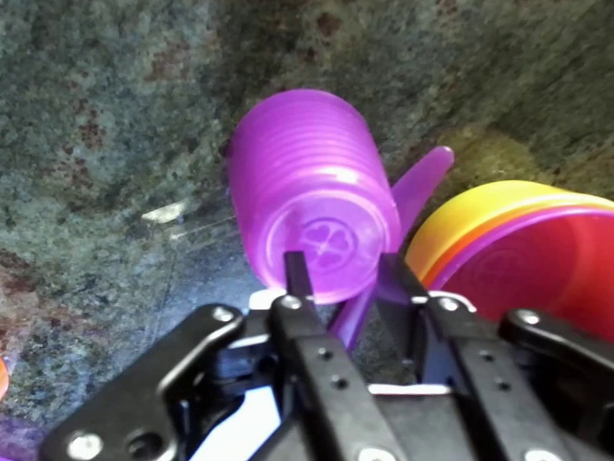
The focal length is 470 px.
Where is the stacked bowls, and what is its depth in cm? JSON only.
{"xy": [541, 263], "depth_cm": 25.7}
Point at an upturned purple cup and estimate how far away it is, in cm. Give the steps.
Location: (306, 144)
Edges: (238, 221), (384, 172)
Span in pixels = √((384 − 238)² + (221 − 172)²) = 154 px
Physical span ≈ 5.8 cm
Distance from the camera = focal length × physical span ÷ span in pixels = 470 × 5.8 ÷ 154 = 17.7 cm
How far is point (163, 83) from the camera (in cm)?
22.1
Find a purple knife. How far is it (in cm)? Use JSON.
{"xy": [418, 185], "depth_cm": 25.0}
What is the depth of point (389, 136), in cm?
23.7
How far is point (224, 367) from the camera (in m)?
0.11
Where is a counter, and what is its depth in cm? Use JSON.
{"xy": [87, 192], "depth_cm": 24.7}
